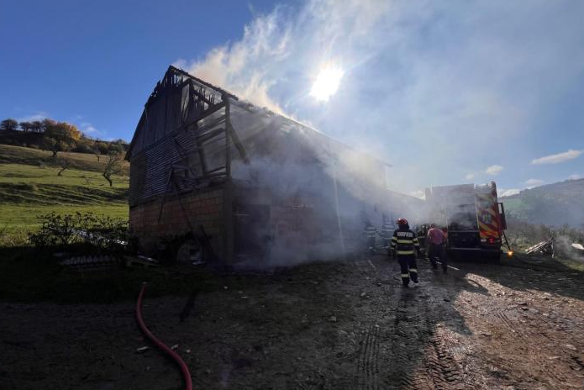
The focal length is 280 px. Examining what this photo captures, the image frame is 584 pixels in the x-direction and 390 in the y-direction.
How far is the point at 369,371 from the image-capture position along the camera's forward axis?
2912 mm

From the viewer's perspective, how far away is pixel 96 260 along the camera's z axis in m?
7.87

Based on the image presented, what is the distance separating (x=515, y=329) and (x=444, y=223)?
703 cm

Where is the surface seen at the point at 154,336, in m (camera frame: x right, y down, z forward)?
(-1.81, 1.86, 3.66)

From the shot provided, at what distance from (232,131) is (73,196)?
1214 inches

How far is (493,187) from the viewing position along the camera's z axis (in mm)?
9822

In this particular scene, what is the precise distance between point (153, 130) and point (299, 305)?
11682 mm

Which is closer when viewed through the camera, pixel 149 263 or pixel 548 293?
pixel 548 293

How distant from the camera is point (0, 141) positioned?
61092mm

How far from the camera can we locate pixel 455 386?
8.65 feet

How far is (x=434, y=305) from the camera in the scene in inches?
199

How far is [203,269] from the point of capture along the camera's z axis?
7.81m

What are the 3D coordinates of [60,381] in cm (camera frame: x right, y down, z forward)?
(-229, 184, 275)

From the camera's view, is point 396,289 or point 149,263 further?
point 149,263

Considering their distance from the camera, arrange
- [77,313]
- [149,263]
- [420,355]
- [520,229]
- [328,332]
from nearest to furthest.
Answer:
[420,355] < [328,332] < [77,313] < [149,263] < [520,229]

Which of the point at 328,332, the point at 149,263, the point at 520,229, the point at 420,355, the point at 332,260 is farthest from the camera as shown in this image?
the point at 520,229

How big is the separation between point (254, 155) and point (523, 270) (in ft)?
30.2

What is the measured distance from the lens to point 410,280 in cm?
712

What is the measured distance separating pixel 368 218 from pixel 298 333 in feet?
39.1

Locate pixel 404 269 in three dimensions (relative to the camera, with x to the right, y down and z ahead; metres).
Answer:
(2.66, 1.75, 6.57)

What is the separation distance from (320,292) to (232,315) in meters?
2.05

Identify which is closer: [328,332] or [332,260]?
[328,332]

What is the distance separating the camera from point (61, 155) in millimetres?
55254
